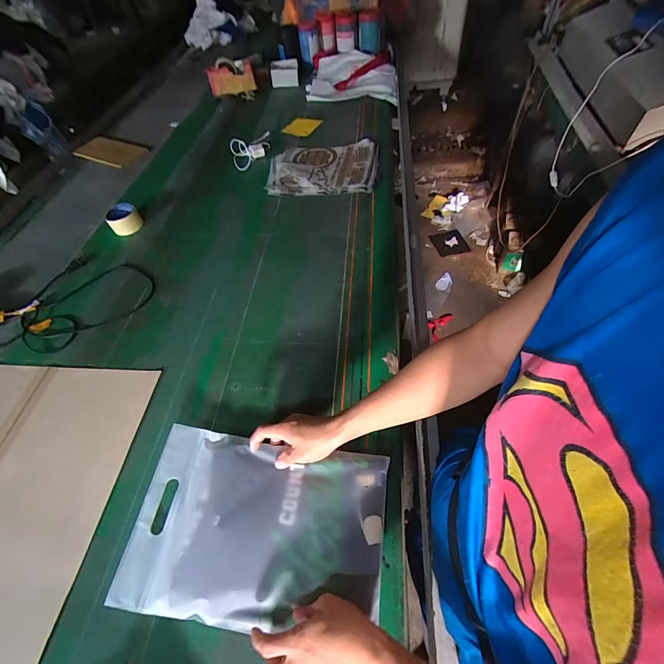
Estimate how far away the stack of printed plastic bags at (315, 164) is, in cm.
107.2
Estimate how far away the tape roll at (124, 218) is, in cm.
97.5
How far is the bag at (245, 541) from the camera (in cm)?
49.4
